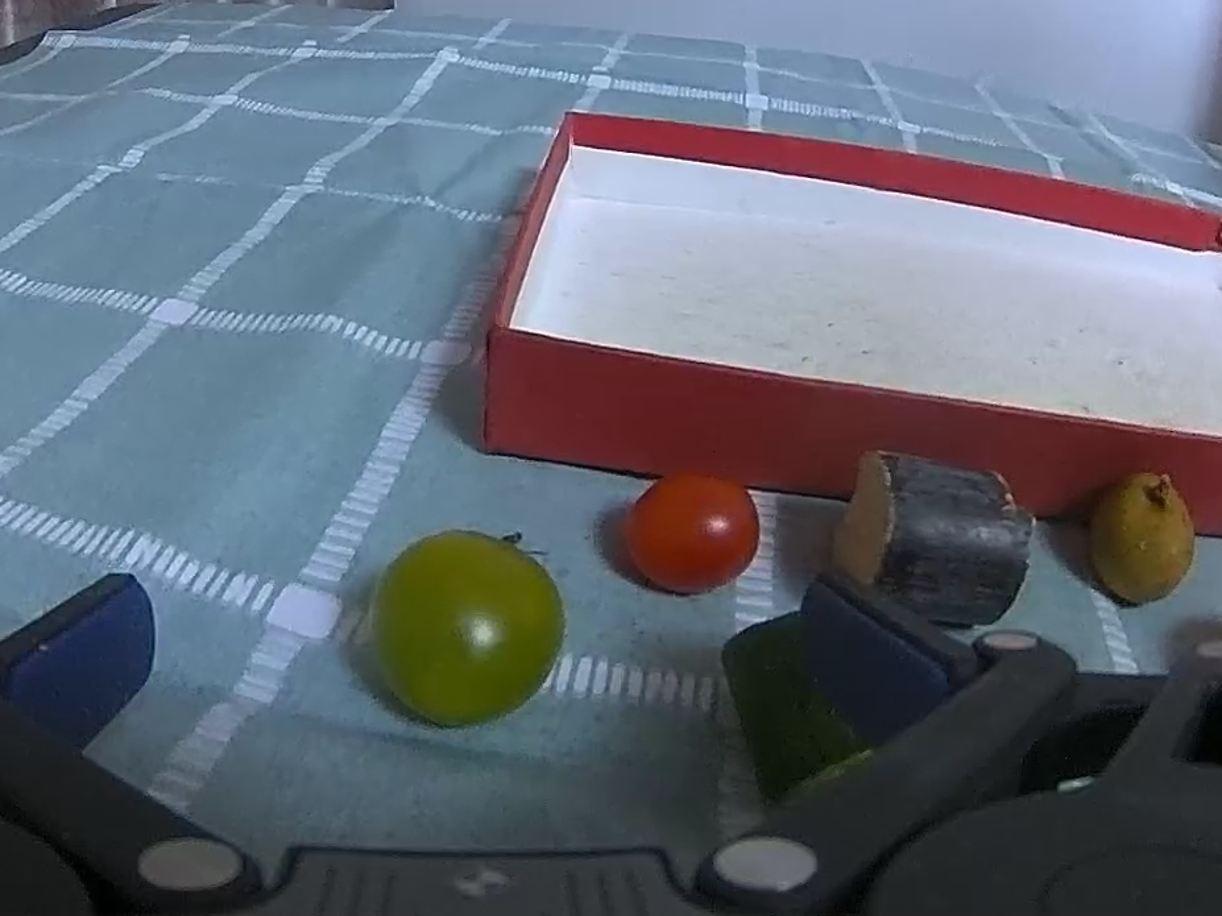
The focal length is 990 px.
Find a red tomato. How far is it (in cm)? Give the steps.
Pixel: (691, 530)
Edge pixels: (614, 534), (759, 534)
Size in pixels = 759 − 614 = 145 px
Physical size ≈ 3.0 cm
Depth = focal length × physical size / size in pixels = 990 × 3.0 / 145 = 20.5 cm
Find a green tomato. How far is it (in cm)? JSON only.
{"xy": [463, 646], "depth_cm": 15.7}
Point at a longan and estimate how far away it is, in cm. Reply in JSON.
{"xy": [1142, 537], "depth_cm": 18.5}
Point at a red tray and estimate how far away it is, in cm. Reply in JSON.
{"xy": [770, 429], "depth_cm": 21.5}
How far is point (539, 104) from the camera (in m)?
0.495
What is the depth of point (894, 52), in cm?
108.2
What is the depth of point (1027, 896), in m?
0.050
